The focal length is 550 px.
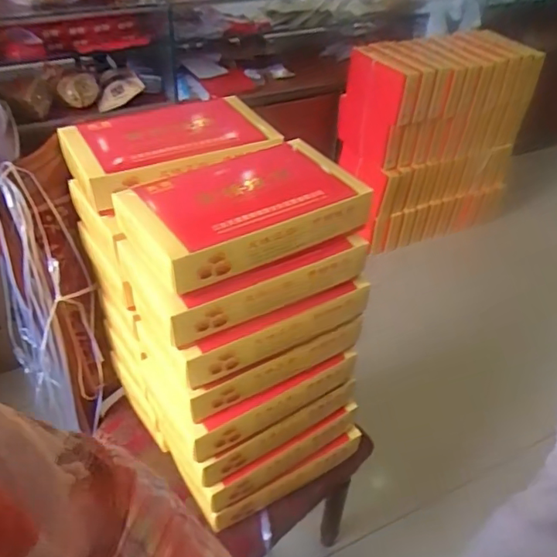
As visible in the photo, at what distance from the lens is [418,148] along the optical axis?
208.5 cm

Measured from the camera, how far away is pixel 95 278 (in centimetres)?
101.4

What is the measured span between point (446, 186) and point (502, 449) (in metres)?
1.060

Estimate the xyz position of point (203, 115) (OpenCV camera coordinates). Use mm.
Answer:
(-138, -298, 1016)

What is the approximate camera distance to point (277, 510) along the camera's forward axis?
1.000m

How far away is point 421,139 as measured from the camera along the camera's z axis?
2059mm

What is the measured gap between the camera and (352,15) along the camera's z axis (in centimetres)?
228.6

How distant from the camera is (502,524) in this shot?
111.6cm

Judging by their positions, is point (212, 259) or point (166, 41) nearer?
point (212, 259)

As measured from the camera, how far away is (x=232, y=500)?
911 mm

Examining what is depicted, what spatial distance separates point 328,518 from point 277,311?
74.0cm

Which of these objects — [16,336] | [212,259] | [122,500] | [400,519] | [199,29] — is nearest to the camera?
[122,500]

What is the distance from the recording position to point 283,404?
88.6 cm

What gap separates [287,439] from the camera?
36.92 inches

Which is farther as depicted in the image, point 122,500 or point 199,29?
point 199,29

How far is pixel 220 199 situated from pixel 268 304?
165mm

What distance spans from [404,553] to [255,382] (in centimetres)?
82.5

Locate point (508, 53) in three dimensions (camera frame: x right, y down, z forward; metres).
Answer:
(0.828, -0.809, 1.994)

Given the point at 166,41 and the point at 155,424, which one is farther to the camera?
the point at 166,41

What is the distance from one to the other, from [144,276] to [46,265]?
0.229m

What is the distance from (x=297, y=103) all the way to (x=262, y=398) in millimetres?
1672

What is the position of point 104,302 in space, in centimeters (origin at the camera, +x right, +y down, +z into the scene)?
(-32.0, 4.3, 101.7)

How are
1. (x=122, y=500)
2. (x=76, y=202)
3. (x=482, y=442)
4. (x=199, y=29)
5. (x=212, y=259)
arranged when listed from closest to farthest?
(x=122, y=500) < (x=212, y=259) < (x=76, y=202) < (x=482, y=442) < (x=199, y=29)
